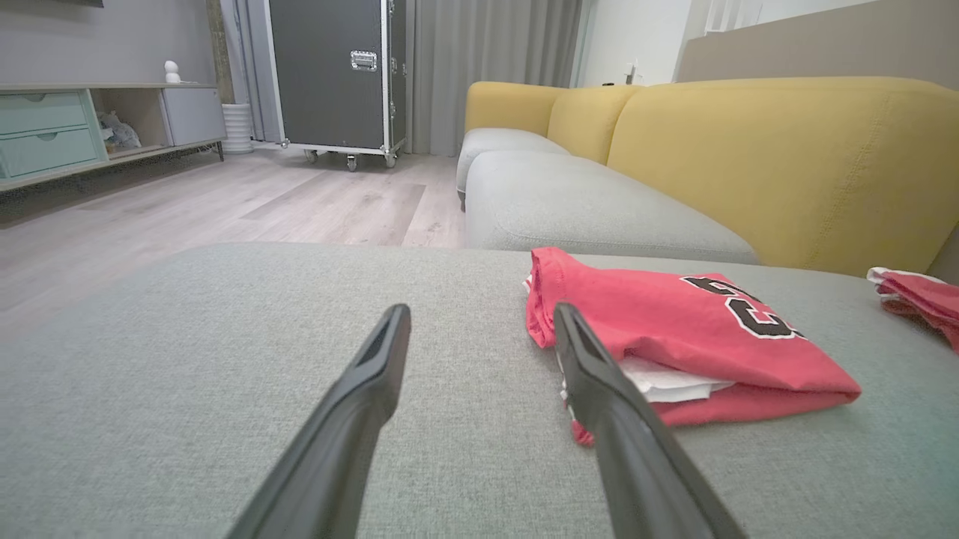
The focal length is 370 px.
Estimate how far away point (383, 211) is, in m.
1.797
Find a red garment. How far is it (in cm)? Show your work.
Pixel: (687, 323)
Edge pixels: (527, 322), (848, 374)
Size in the image = sqrt((848 - 527)^2 + (374 - 322)^2) = 325 px
Physical size: about 22.3 cm
Depth = focal length * physical size / size in the image = 370 * 22.3 / 325 = 25.4 cm
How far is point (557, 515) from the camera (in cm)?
17.6
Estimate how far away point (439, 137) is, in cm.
349.9
